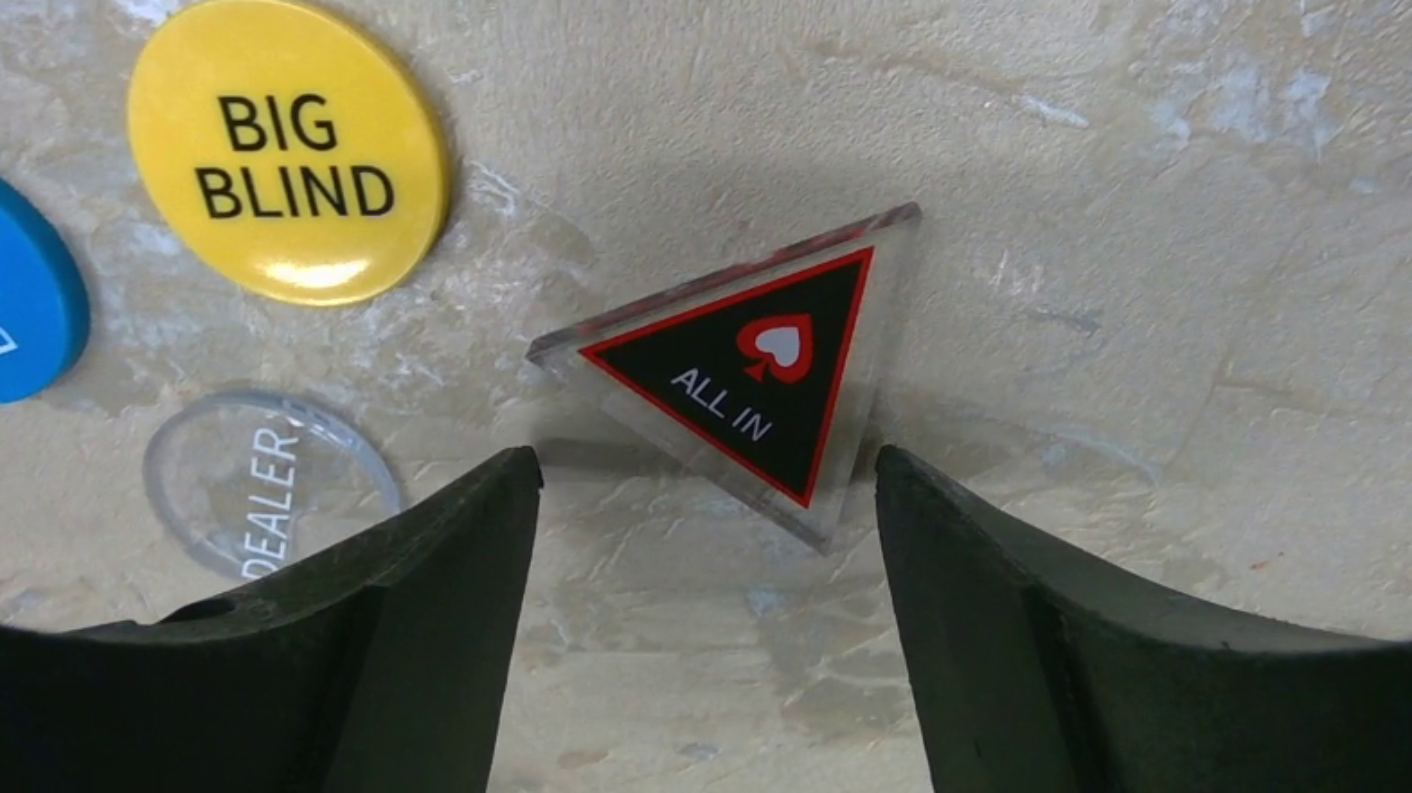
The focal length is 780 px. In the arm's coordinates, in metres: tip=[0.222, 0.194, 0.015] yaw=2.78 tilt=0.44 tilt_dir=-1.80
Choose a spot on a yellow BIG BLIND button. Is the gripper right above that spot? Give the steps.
Yellow BIG BLIND button: at (288, 146)
Spot straight below the gripper: (705, 489)
Error right in the picture ≈ -0.066 m
Error up in the picture ≈ 0.066 m
Picture right, in the arm's axes = (cos(yaw), sin(yaw)) = (cos(2.78), sin(2.78)) = (-0.935, 0.354)
Picture up, in the arm's axes = (-sin(yaw), cos(yaw)) = (-0.354, -0.935)
Move = error right · picture right + error up · picture up = -0.066 · (-0.935, 0.354) + 0.066 · (-0.354, -0.935) = (0.038, -0.085) m
Goal = tip + move = (0.222, 0.194) + (0.038, -0.085) = (0.260, 0.109) m
Length of the move = √(0.038² + (-0.085)²) = 0.093 m
Lined up (within 0.02 m)? 0.093 ≥ 0.02, so no
